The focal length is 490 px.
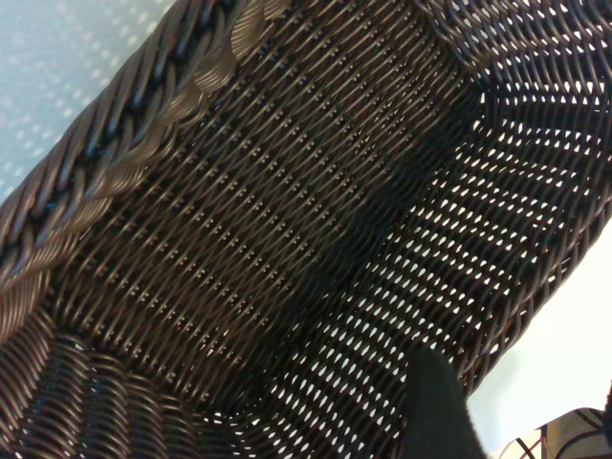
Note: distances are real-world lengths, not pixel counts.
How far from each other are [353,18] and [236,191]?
0.308 feet

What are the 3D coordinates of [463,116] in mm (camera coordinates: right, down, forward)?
(81, -54, 266)

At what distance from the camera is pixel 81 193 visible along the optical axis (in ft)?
0.43

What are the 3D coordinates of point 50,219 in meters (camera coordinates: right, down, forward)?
(-0.069, 0.001, 0.131)

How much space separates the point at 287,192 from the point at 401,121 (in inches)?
2.73

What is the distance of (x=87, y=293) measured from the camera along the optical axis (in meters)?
0.21

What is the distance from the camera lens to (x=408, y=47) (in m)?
0.24

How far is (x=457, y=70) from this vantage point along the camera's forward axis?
257mm

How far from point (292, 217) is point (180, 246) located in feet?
0.18

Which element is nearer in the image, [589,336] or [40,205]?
[40,205]

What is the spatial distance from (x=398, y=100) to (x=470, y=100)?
0.05 meters

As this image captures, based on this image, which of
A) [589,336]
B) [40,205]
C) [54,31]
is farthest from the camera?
[589,336]

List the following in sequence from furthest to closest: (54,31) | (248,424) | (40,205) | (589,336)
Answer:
(589,336) → (248,424) → (54,31) → (40,205)

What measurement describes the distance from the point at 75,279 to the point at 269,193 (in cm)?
9.0

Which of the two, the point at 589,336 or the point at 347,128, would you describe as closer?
the point at 347,128

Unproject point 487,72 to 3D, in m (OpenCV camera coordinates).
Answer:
(0.090, -0.074, 0.257)

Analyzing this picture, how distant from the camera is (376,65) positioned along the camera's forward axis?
0.771 ft

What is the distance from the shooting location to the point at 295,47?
215 mm

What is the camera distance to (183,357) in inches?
9.31

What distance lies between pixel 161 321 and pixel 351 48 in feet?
0.50

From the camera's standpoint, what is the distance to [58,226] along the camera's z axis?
5.27 inches

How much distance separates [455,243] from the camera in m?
0.24

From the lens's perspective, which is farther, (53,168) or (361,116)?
(361,116)
